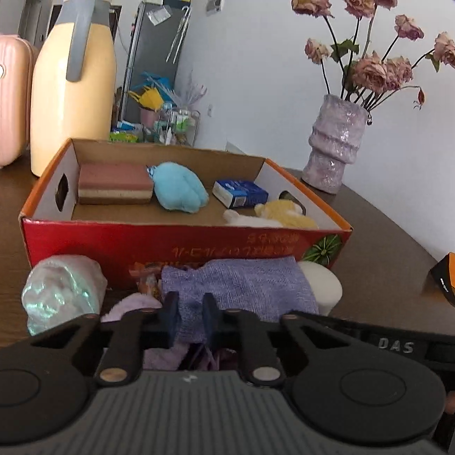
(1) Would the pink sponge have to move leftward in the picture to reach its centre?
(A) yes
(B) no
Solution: (B)
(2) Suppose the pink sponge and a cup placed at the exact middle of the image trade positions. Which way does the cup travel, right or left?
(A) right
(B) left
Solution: (B)
